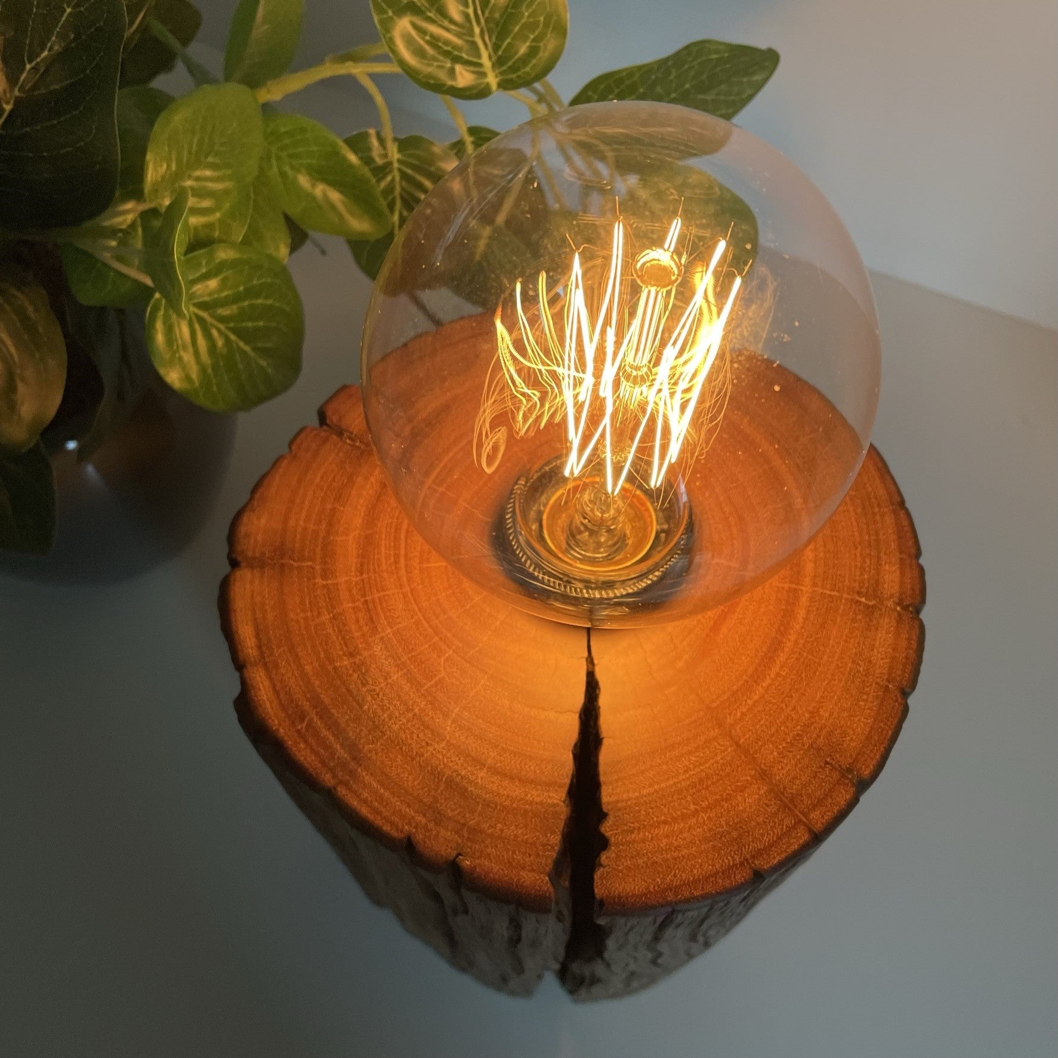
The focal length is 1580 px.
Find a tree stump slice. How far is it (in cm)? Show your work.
Position in the image: (559, 722)
Edge pixels: (241, 675), (876, 770)
Size in the image = √((876 - 241)² + (770 - 675)²) = 642 px
True size ≈ 12.7 cm
Distance from the camera = focal length · true size / size in the image = 1580 · 12.7 / 642 = 31.3 cm
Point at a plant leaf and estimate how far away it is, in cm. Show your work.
Position in the image: (690, 79)
Edge pixels: (569, 102), (774, 68)
Size in the image = √((774 - 569)² + (102 - 68)²) = 208 px
True size ≈ 4.3 cm
Distance from the camera = focal length · true size / size in the image = 1580 · 4.3 / 208 = 32.7 cm
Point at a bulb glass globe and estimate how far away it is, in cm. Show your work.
Position in the image: (619, 365)
Edge pixels: (484, 585), (759, 141)
Size in the image = √((759 - 484)² + (585 - 141)²) = 522 px
True size ≈ 10.5 cm
Distance from the camera = focal length · true size / size in the image = 1580 · 10.5 / 522 = 31.8 cm
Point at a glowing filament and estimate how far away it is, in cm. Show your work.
Position in the image: (610, 361)
Edge pixels: (486, 469), (725, 251)
Size in the image = √((725 - 486)² + (469 - 251)²) = 323 px
True size ≈ 6.7 cm
Distance from the camera = focal length · true size / size in the image = 1580 · 6.7 / 323 = 32.8 cm
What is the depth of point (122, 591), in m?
0.42
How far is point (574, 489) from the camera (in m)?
0.34
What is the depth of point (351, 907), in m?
0.38
